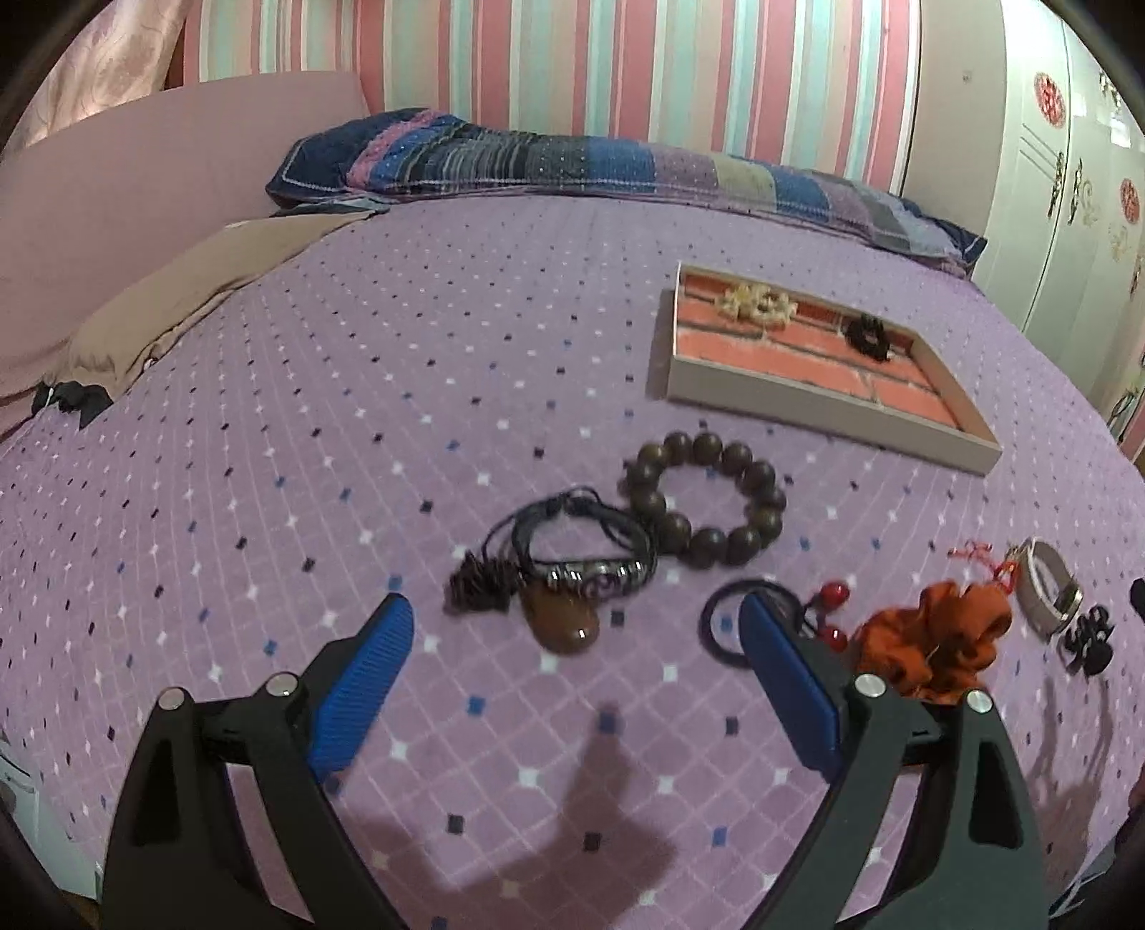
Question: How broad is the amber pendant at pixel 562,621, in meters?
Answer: Somewhere near 0.035 m.

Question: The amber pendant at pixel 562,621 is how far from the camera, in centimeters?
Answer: It's about 18.0 cm away.

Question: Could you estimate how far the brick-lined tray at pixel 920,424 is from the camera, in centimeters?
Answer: The brick-lined tray at pixel 920,424 sits about 26.7 cm away.

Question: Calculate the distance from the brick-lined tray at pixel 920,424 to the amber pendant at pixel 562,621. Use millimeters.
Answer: roughly 308 mm

